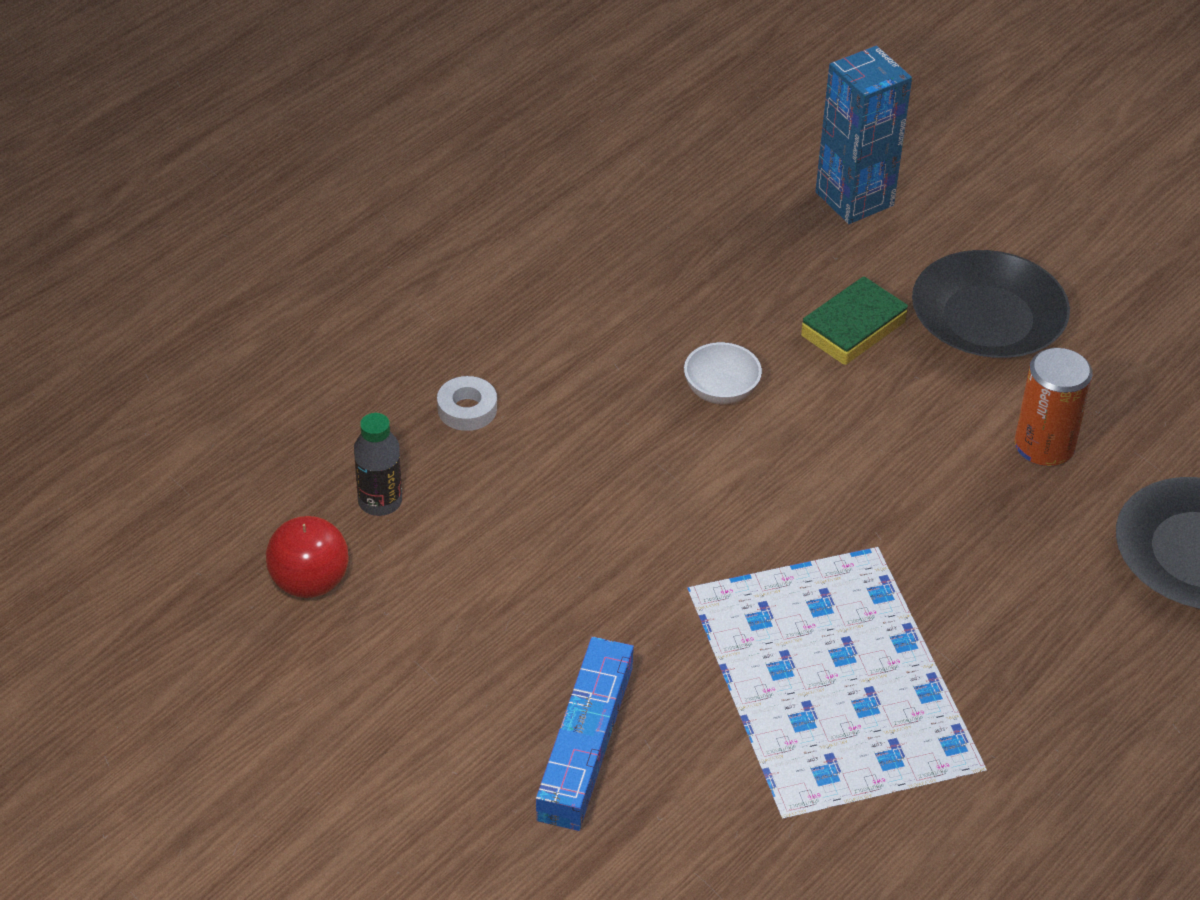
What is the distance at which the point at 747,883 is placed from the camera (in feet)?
7.438

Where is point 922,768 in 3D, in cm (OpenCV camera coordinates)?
(31.2, 30.8, 236.1)

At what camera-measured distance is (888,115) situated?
9.223ft

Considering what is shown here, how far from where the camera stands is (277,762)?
2.351m

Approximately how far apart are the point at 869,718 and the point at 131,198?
3.684 feet

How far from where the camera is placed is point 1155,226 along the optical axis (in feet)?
9.563

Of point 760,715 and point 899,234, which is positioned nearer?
point 760,715

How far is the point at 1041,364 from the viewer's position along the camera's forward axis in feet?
8.446

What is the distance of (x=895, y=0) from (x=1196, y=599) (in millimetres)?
1058

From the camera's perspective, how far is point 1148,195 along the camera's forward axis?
295.4 cm

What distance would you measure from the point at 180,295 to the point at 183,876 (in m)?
0.792

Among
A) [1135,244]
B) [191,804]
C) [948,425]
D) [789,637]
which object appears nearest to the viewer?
[191,804]

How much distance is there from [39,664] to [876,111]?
3.686 ft

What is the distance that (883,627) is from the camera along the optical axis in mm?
2481

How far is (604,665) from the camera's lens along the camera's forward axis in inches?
94.16

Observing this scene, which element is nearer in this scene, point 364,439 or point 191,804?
point 191,804

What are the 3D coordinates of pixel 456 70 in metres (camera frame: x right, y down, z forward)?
(-0.182, -0.482, 3.094)
